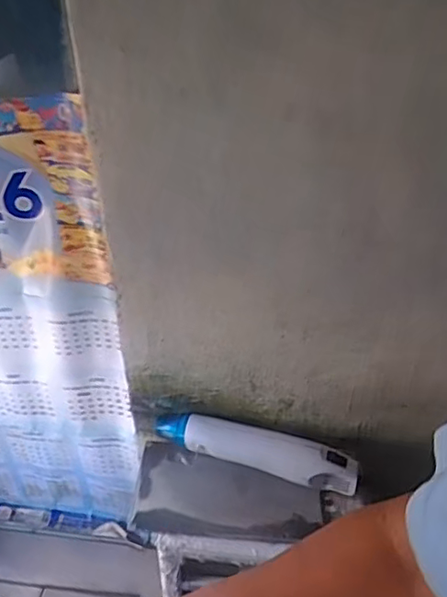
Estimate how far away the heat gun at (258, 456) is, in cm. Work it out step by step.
Edges: (156, 424), (358, 476)
True size ≈ 22.9 cm
Size in pixels = √((358 - 156)² + (476 - 424)²) = 209 px
Focal length ≈ 560 px
Distance from the camera = focal length · true size / size in pixels = 560 · 22.9 / 209 = 61.4 cm
